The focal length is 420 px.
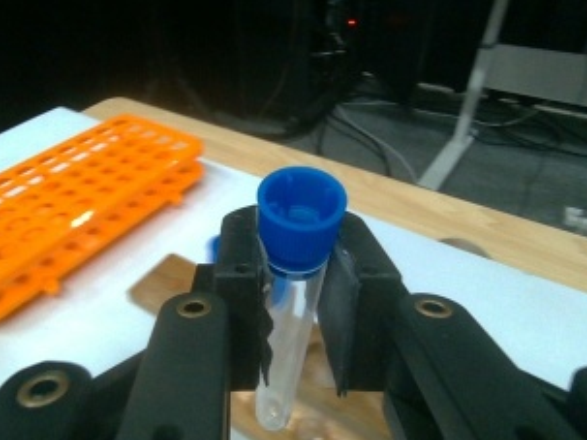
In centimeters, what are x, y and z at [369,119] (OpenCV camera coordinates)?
(32.6, -44.5, 190.4)

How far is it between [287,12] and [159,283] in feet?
4.475

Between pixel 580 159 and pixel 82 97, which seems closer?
pixel 82 97

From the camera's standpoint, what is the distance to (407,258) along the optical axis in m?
0.354

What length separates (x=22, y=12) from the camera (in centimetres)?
107.0

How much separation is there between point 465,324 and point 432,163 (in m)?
1.653

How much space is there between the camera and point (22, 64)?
110.9 centimetres

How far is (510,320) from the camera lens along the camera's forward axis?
311mm

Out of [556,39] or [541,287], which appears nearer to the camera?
[541,287]

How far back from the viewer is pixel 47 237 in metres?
0.292

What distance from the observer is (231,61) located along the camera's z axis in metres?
1.512

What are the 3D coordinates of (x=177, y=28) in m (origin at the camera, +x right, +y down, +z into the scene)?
(-0.414, -0.683, 1.454)

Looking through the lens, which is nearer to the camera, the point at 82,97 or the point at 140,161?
the point at 140,161

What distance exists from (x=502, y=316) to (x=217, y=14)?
1.403 meters

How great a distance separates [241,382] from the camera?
0.083 meters

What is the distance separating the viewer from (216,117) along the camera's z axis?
1.629 m

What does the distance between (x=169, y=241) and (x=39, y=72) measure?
1.130 meters

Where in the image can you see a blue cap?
[301, 229]
